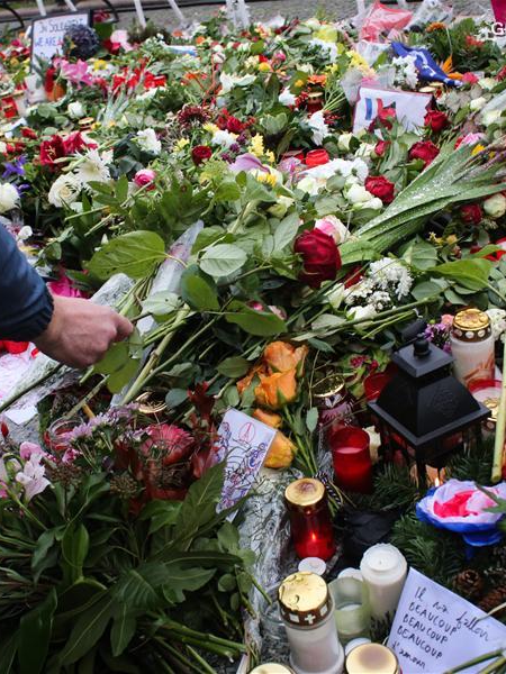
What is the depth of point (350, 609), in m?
1.236
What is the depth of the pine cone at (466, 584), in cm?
112.8
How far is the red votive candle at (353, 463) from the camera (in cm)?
142.5
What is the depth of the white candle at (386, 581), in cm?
119.4
